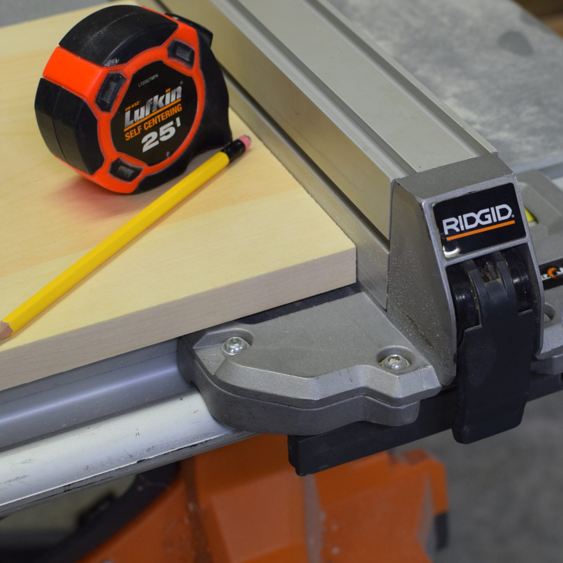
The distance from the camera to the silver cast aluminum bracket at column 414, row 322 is 66 cm.
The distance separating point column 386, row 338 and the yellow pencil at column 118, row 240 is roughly 13 cm.
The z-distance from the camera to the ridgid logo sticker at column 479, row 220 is 63 cm.
